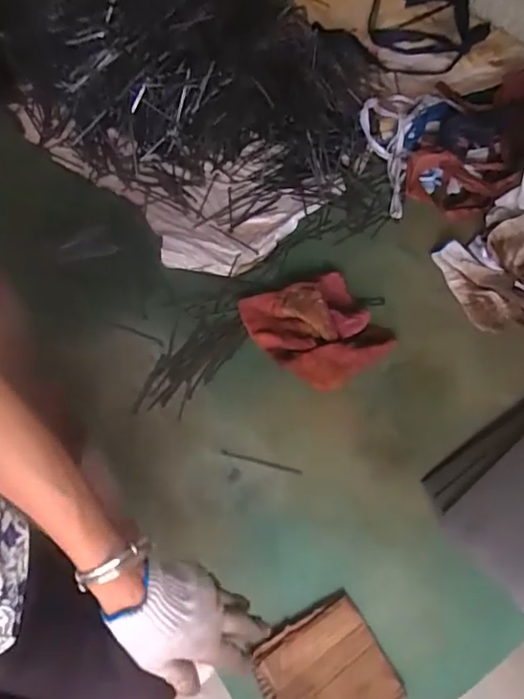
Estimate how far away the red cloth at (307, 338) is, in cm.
80.2
